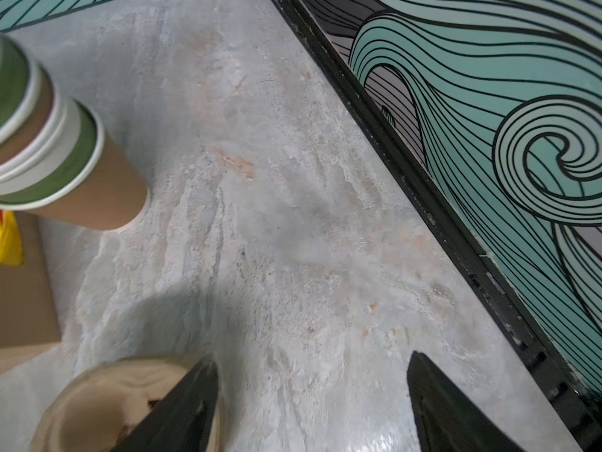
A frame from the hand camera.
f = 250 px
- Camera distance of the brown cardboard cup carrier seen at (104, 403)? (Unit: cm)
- ~17.9 centimeters
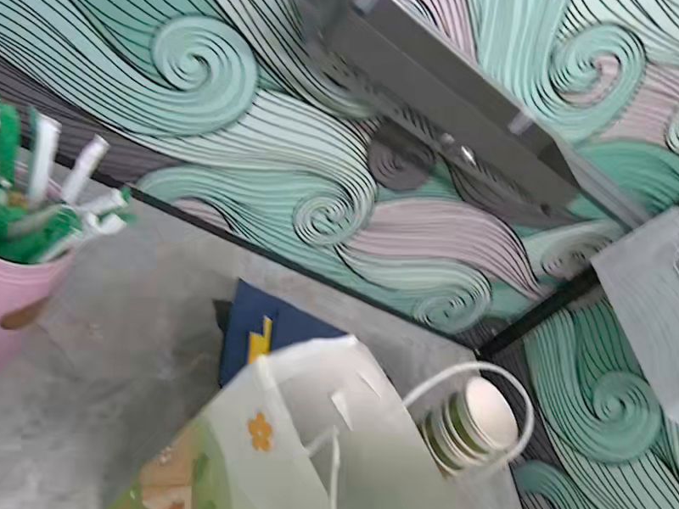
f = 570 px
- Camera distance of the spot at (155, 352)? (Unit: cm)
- ~65.4 centimeters
